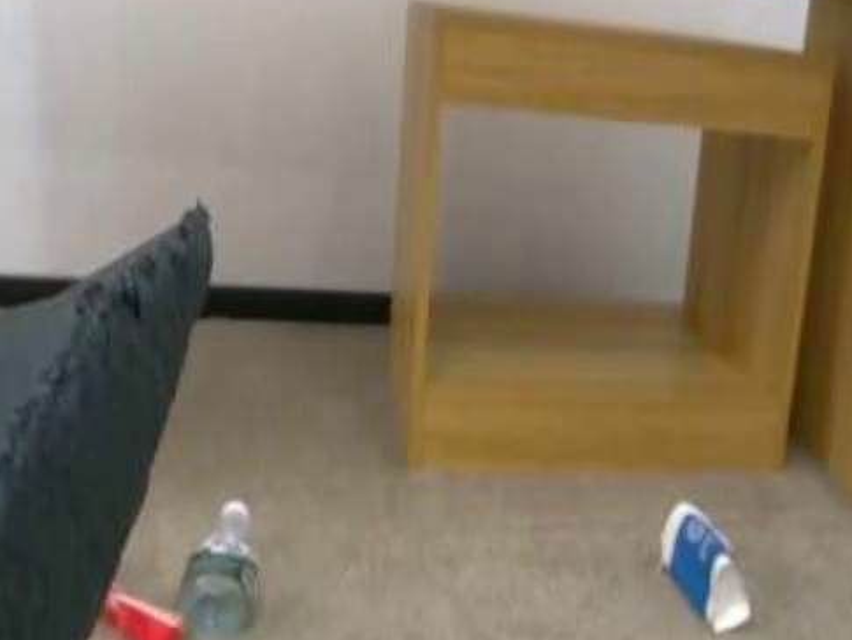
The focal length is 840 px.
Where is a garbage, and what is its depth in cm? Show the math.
Location: (700, 567)
Opposite edges: (677, 587), (729, 550)
Size in pixels = √((729 - 677)² + (587 - 550)²) = 64 px
Actual size ≈ 7.5 cm
Distance from the camera = focal length × actual size / size in pixels = 840 × 7.5 / 64 = 98.4 cm
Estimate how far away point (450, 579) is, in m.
0.963
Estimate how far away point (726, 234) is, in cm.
144.6
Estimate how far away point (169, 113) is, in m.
1.497
